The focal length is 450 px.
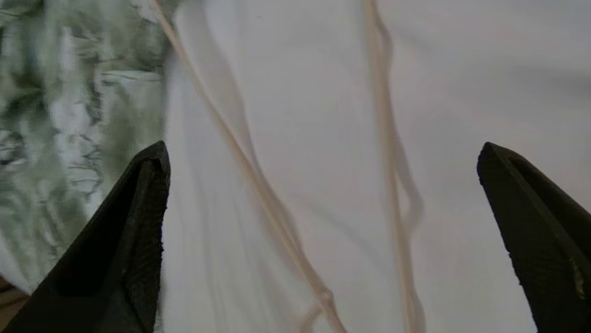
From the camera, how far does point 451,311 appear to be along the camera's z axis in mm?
161

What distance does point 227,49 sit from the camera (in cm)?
21.4

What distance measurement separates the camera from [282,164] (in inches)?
7.91

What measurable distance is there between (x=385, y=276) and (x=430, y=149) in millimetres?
54

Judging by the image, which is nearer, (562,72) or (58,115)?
(562,72)

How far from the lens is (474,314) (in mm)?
156

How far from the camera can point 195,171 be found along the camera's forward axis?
0.255 m

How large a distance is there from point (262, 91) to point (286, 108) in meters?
0.016

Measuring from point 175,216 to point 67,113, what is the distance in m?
0.134

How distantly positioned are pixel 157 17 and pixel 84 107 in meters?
0.138

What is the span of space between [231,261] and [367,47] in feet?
0.454

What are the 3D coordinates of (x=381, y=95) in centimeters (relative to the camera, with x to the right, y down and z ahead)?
(3.1, -2.6, 16.2)

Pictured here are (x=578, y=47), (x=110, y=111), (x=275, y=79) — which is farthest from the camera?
(x=110, y=111)

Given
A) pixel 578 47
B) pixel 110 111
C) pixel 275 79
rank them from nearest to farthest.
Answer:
pixel 578 47
pixel 275 79
pixel 110 111

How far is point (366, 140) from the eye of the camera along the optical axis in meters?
0.170

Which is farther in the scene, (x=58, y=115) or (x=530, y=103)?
(x=58, y=115)

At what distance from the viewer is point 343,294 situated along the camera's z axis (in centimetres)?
19.0

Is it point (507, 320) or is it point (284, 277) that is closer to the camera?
point (507, 320)

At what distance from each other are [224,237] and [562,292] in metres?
0.187

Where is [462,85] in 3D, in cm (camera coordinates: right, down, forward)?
(5.4, -2.6, 14.4)

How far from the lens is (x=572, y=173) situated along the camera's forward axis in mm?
131

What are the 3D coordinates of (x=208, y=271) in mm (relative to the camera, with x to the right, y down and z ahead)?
(-51, 62, 263)

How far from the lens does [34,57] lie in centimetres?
37.7
